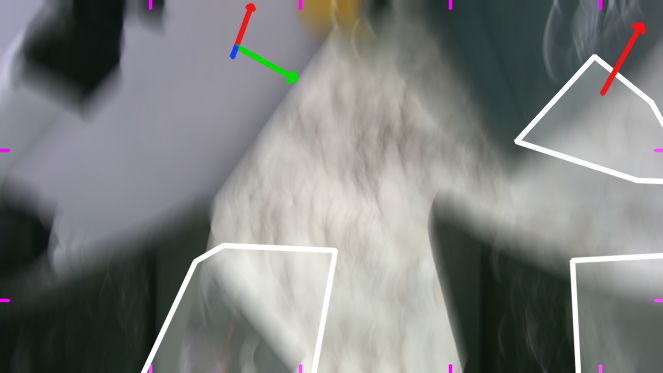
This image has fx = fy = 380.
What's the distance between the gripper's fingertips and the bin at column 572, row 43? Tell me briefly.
Measured from the fingertips, the bin at column 572, row 43 is 0.353 meters away.
